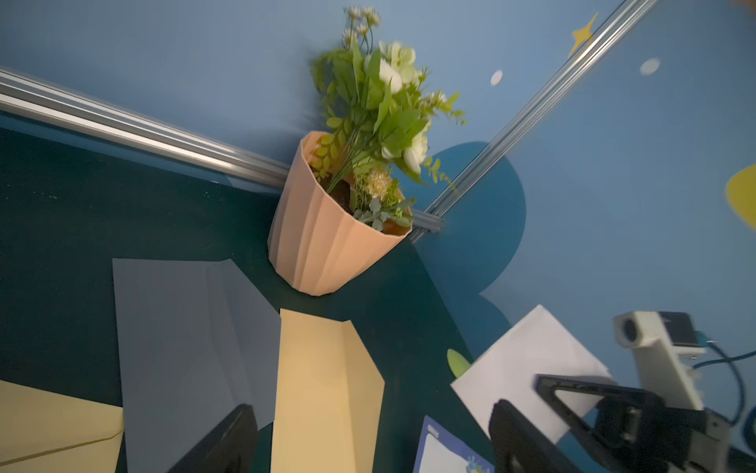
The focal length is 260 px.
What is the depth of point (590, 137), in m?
0.529
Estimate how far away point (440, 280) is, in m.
0.737
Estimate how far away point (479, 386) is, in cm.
25.6
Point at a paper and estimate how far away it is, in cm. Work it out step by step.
Position in the image: (329, 399)
Edges: (277, 391), (382, 398)
Span in the image = sqrt((382 - 277)^2 + (398 - 391)^2) = 105 px
Real span: about 13.5 cm
Distance from the camera = focal length * real span / span in the image = 260 * 13.5 / 105 = 33.4 cm
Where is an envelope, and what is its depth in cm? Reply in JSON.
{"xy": [61, 434], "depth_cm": 20.5}
